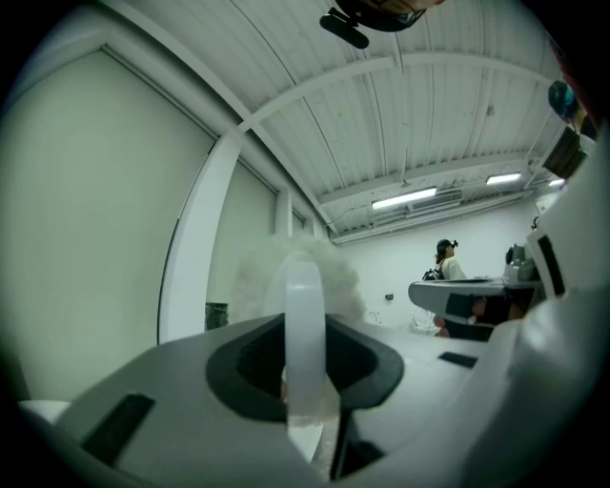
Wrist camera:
Input: Camera distance of the spot at (375,202), in metres?
Output: about 2.35 m
Input: Give the depth of the spot at (341,211) relative to the camera. In metres, please.
Output: about 3.05 m
Input: Which one is more in the foreground, the spot at (254,170) or the spot at (250,117)?
Output: the spot at (250,117)
Input: So how far away from us is the spot at (258,191) in this picture, in metres?
Output: about 1.62 m
Input: The spot at (254,170) and the spot at (430,250): distance, in metres?
Output: about 3.90 m
Input: what is distance of the spot at (430,250) to the camera
In metres, please.
Output: about 2.82 m
Input: Give me the depth of the spot at (418,210). In metres, please.
Output: about 2.70 m
Input: Estimate how far the spot at (250,117) lies from the spot at (375,202) in the physical scene. In metres, please.
Output: about 2.20 m
